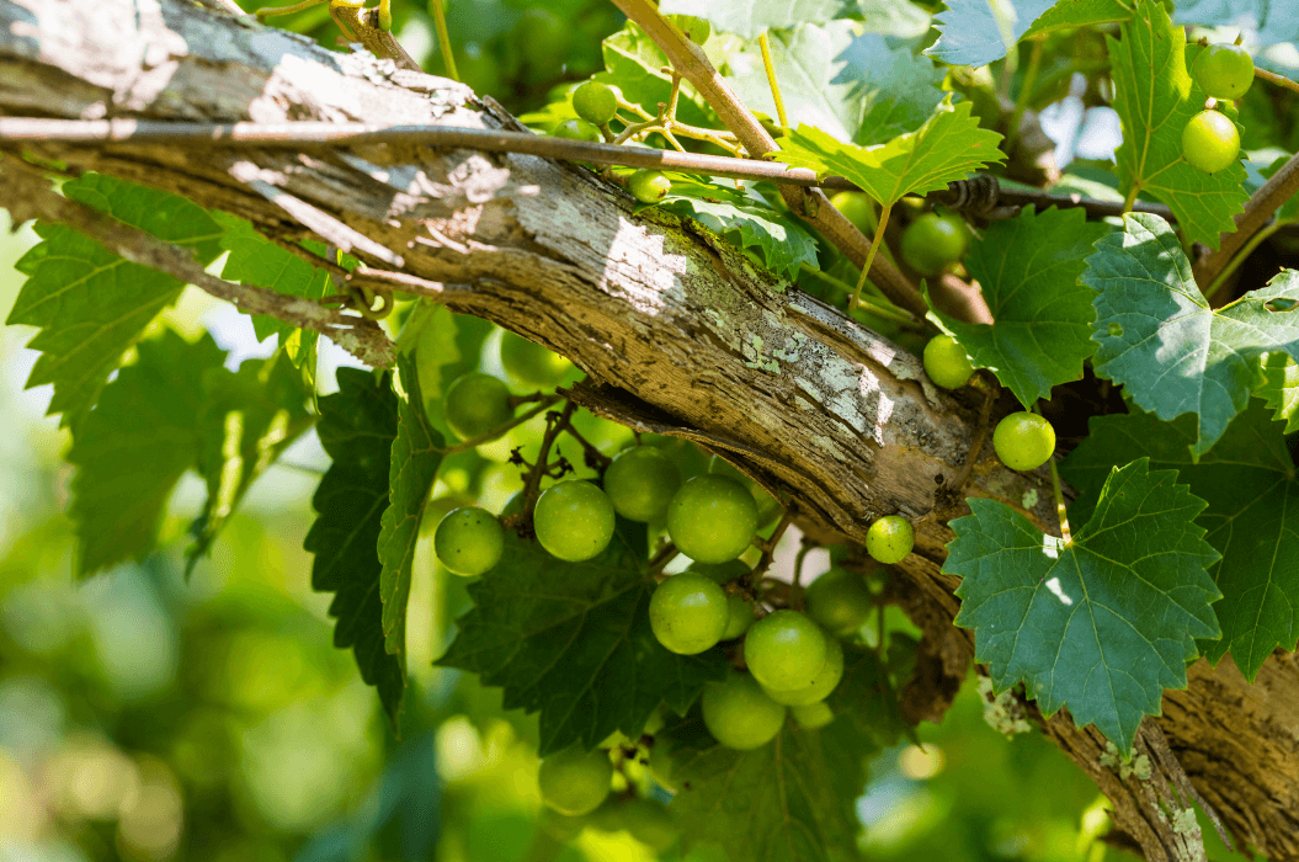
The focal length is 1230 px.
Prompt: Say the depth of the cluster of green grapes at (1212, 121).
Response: around 24.3 cm

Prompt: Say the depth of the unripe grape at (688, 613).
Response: around 26.6 cm

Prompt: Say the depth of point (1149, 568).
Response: around 23.8 cm

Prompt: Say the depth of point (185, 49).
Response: around 19.0 cm

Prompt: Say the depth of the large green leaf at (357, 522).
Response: around 30.6 cm

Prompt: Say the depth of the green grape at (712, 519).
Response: around 25.7 cm

